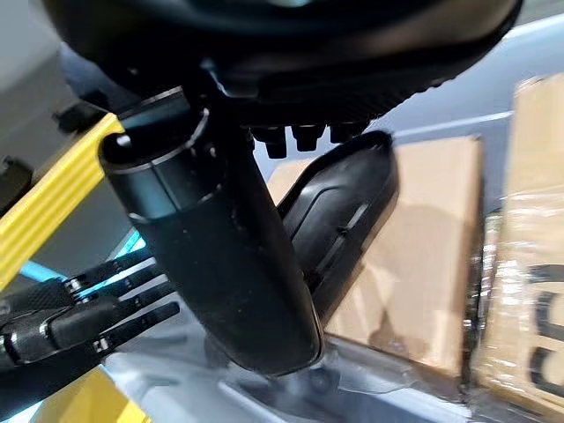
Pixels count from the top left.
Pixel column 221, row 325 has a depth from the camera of 8 centimeters.
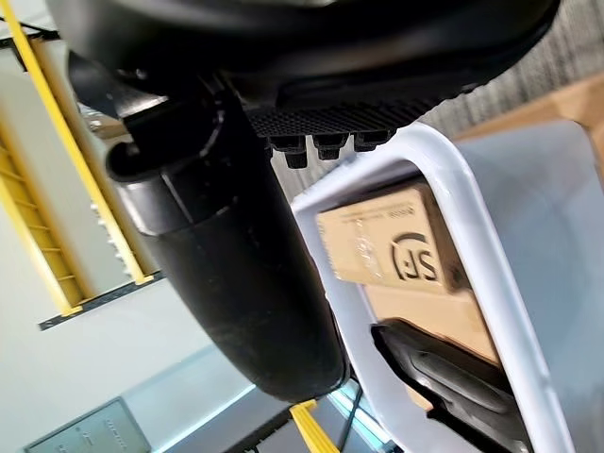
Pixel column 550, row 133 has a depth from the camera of 35 centimeters.
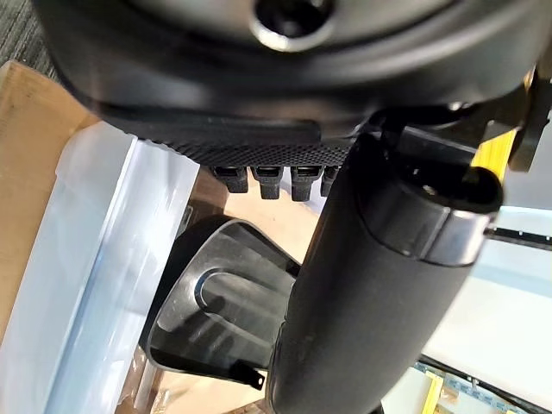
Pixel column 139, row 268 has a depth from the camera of 14 centimeters.
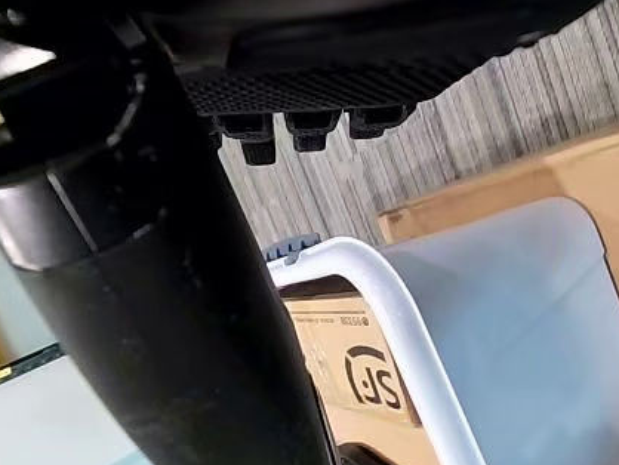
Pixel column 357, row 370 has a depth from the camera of 49 centimeters.
